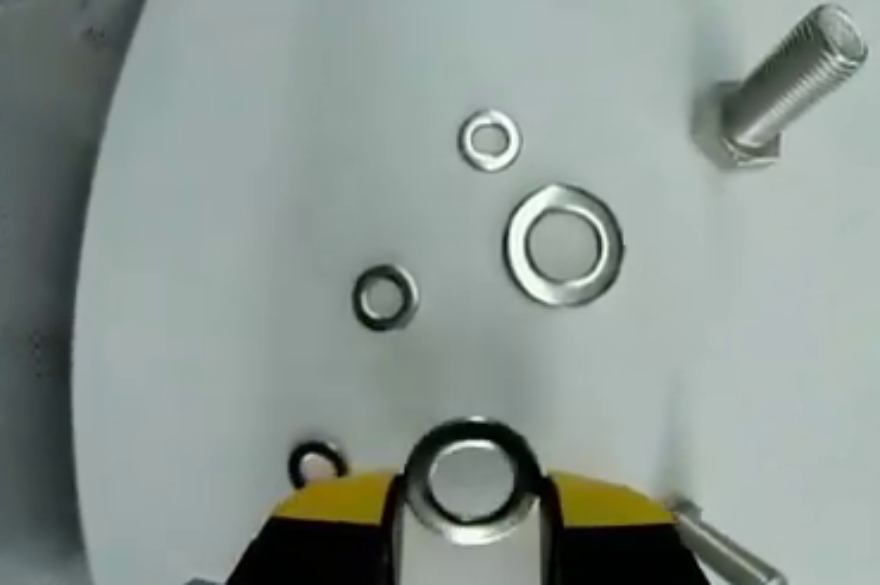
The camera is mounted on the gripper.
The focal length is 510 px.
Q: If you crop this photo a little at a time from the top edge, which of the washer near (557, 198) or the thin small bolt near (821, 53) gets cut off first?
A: the thin small bolt
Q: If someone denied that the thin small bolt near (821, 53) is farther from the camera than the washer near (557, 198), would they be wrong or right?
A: right
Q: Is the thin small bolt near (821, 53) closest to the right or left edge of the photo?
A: right
